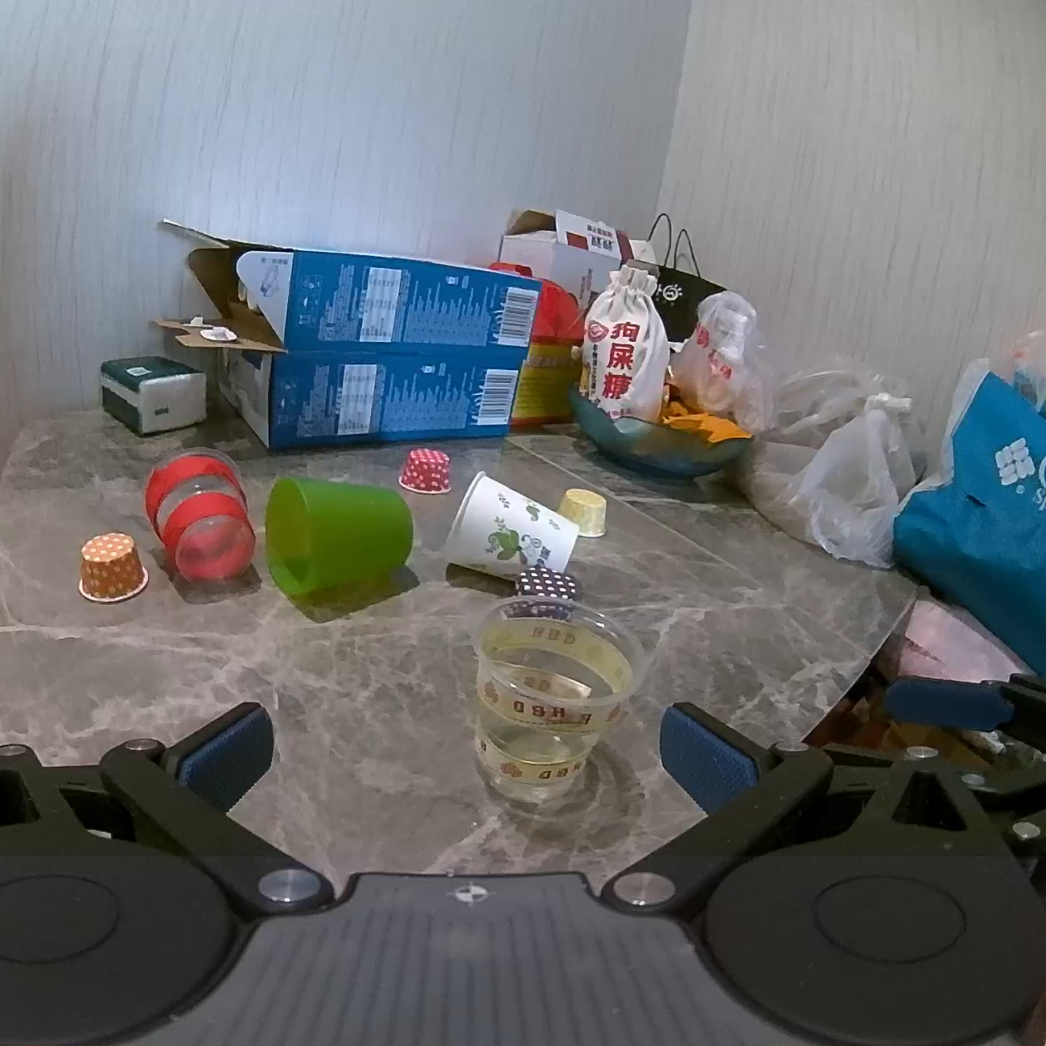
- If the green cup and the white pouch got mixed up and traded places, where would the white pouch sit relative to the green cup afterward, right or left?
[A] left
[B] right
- A
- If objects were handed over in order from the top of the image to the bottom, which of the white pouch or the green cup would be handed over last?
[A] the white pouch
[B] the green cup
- B
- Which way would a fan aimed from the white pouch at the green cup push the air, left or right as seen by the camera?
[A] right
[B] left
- B
